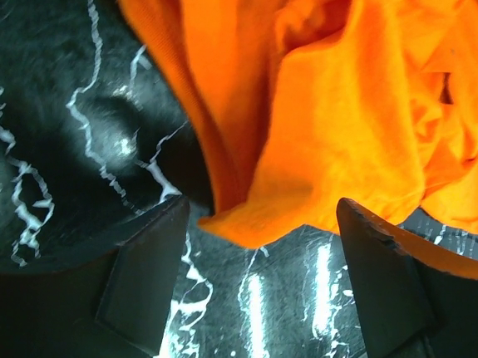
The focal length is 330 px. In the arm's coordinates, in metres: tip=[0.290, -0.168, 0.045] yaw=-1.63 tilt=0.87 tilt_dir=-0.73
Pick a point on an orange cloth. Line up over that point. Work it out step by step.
Orange cloth: at (372, 84)
Going straight down, the gripper lands at: (253, 203)
Error right in the picture ≈ 0.058 m
Error up in the picture ≈ 0.057 m
Picture right, in the arm's axes = (cos(yaw), sin(yaw)) = (cos(-1.63), sin(-1.63)) = (-0.059, -0.998)
Picture up, in the arm's axes = (-sin(yaw), cos(yaw)) = (0.998, -0.059)
Move = error right · picture right + error up · picture up = 0.058 · (-0.059, -0.998) + 0.057 · (0.998, -0.059) = (0.053, -0.061) m
Goal = tip + move = (0.290, -0.168) + (0.053, -0.061) = (0.343, -0.229) m
Distance to move = √(0.053² + (-0.061)²) = 0.081 m
Lined up already (within 0.02 m)? 0.081 ≥ 0.02, so no
